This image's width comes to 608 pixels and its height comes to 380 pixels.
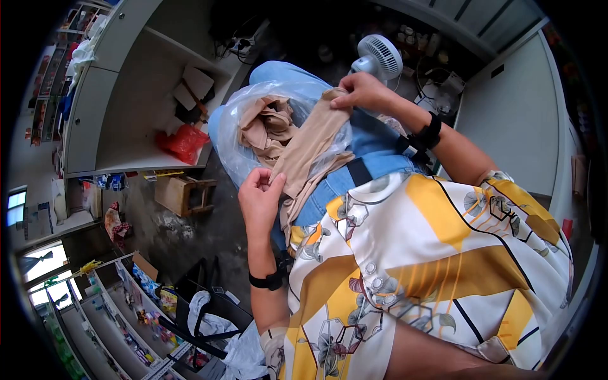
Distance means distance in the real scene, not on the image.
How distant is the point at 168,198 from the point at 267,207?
39.31 inches

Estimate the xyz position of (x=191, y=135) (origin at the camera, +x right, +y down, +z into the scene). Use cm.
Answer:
(-71.1, -37.6, 102.2)

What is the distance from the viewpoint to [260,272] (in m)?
0.32

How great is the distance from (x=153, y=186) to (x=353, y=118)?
186.9 cm

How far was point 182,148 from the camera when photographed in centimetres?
95.6

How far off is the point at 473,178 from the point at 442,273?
0.669 ft

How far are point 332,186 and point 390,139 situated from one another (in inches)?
6.23

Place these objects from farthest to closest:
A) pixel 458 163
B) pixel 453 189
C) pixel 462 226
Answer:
pixel 458 163 → pixel 453 189 → pixel 462 226

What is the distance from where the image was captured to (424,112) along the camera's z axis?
0.843 feet

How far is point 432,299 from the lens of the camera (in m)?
0.13

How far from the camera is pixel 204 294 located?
88.9cm

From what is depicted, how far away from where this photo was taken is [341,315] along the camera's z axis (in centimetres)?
19.6

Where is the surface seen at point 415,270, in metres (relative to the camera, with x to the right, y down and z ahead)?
(0.115, 0.079, 0.172)

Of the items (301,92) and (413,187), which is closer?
(413,187)

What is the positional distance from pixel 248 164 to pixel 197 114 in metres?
0.96

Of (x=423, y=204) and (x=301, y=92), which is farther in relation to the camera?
(x=301, y=92)

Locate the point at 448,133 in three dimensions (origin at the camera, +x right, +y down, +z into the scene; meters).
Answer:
(0.233, -0.102, 0.246)

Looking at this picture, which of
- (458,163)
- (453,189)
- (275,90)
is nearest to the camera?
(453,189)

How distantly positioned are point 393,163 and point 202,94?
3.937ft

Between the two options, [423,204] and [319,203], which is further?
[319,203]

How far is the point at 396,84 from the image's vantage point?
2.921ft

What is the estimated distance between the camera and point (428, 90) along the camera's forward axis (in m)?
0.85

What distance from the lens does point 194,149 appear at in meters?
1.04
